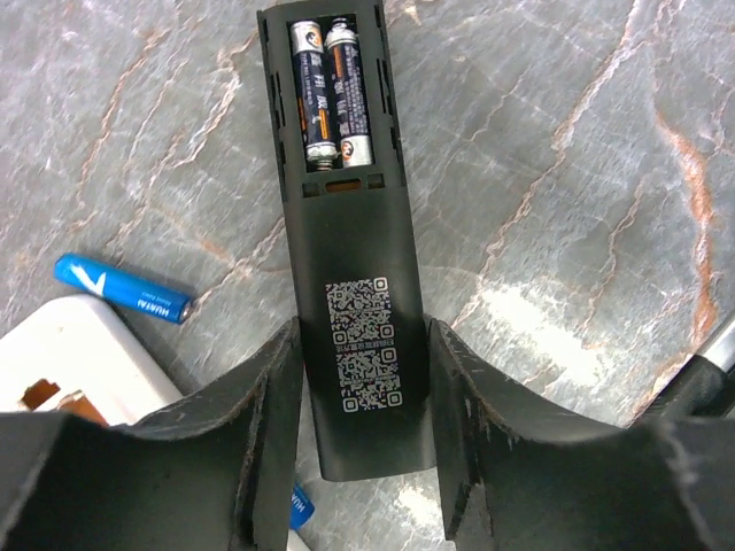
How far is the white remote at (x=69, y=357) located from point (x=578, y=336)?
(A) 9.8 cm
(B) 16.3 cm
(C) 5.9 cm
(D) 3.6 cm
(B) 16.3 cm
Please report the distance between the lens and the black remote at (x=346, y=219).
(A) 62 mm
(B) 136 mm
(B) 136 mm
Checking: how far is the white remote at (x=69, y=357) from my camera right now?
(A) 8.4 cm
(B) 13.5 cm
(B) 13.5 cm
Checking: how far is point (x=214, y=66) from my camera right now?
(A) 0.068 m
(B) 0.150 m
(B) 0.150 m
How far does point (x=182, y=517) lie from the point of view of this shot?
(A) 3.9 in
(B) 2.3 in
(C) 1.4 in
(B) 2.3 in
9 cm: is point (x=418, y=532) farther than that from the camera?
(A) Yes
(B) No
(A) Yes
